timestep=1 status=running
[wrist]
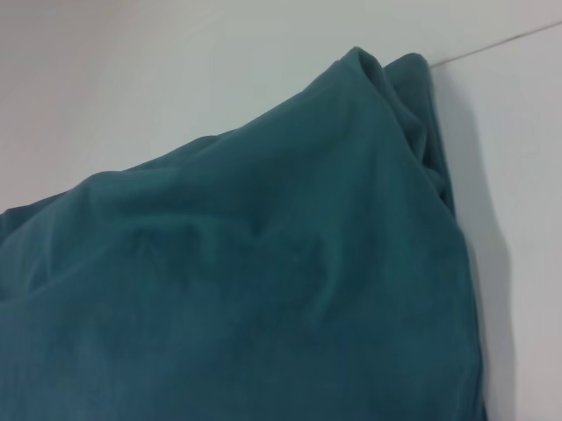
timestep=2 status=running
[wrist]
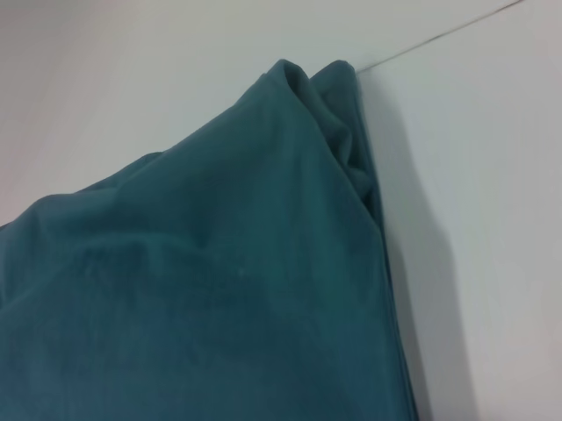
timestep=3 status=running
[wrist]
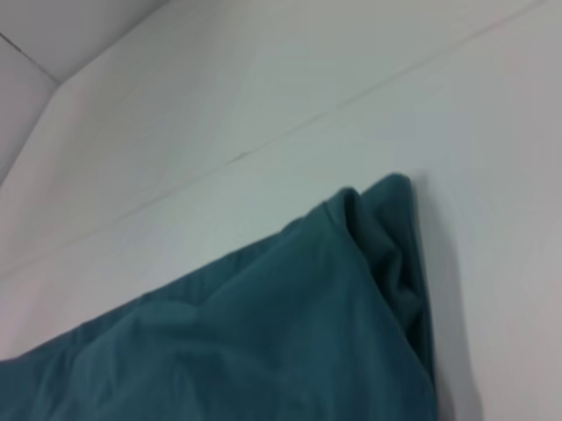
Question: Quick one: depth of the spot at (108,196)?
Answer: 69.7 cm.

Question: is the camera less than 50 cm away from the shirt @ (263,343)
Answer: Yep.

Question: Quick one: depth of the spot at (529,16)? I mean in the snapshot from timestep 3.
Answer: 38.7 cm.

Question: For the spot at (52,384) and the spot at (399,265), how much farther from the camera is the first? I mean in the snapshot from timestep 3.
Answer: 18.7 cm.

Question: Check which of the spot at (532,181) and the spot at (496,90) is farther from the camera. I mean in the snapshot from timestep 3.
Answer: The spot at (496,90).

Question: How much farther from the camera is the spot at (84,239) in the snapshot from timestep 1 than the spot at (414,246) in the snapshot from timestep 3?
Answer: 5.9 cm.

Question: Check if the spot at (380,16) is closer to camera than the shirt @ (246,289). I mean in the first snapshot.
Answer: Nope.

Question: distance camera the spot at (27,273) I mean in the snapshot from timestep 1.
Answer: 39.6 cm.

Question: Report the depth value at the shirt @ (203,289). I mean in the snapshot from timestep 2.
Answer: 29.3 cm.

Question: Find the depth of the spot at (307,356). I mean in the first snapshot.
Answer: 25.2 cm.

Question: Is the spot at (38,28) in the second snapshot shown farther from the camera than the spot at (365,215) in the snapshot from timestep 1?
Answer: Yep.

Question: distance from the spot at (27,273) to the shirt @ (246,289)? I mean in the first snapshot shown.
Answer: 20.1 cm.

